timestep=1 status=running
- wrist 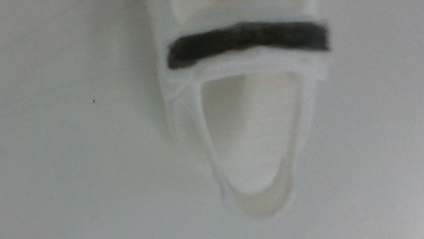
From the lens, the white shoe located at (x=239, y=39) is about 0.144m away.
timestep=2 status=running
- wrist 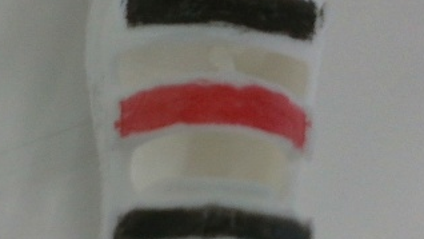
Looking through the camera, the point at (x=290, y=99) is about 0.129m away.
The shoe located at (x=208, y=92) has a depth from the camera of 0.124m.
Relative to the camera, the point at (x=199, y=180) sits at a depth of 0.122m.
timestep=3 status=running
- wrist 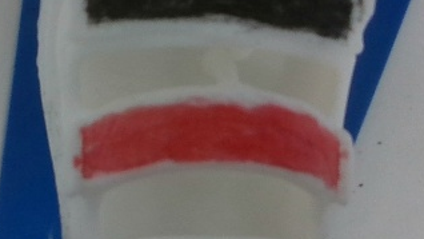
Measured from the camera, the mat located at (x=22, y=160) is 0.179m away.
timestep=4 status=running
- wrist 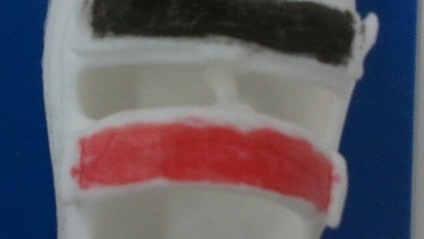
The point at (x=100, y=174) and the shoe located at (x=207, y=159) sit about 0.016m from each other.
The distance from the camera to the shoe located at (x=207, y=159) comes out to 0.087m.
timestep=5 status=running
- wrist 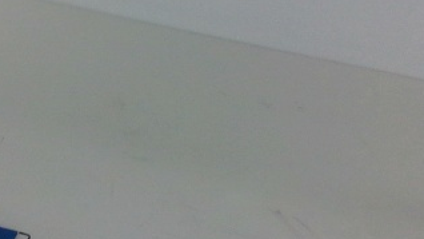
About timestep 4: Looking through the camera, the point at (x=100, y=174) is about 0.088m away.
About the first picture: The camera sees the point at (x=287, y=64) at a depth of 0.148m.
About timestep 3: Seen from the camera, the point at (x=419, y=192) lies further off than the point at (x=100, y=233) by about 0.088m.
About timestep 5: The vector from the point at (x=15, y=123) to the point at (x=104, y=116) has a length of 0.074m.
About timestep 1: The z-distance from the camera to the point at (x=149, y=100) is 0.200m.
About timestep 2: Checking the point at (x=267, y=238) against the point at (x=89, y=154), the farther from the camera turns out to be the point at (x=89, y=154).
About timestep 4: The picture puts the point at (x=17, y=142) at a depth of 0.121m.
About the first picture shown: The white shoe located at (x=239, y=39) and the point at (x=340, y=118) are 0.079m apart.
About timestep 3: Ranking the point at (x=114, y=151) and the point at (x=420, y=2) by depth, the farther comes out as the point at (x=420, y=2).
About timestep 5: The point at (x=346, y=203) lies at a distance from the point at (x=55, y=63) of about 0.285m.
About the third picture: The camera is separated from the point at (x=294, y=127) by 0.092m.
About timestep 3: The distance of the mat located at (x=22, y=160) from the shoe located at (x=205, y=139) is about 0.108m.
